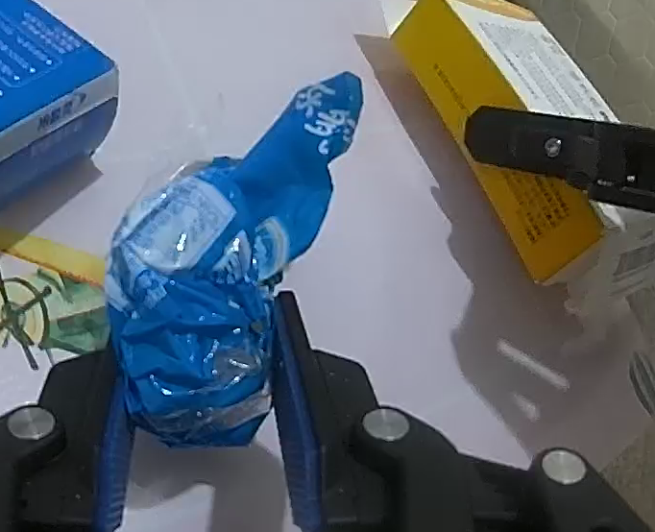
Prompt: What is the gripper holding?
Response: A crumpled blue plastic package.

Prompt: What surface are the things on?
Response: They are on a smooth, pale, whitish surface.

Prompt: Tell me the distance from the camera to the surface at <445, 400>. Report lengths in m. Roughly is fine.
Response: 0.17

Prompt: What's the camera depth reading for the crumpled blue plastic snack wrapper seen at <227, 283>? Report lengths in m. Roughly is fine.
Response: 0.11

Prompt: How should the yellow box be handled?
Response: Grip its sides gently, without crushing it.

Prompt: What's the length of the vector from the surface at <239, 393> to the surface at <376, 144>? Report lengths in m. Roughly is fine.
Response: 0.14

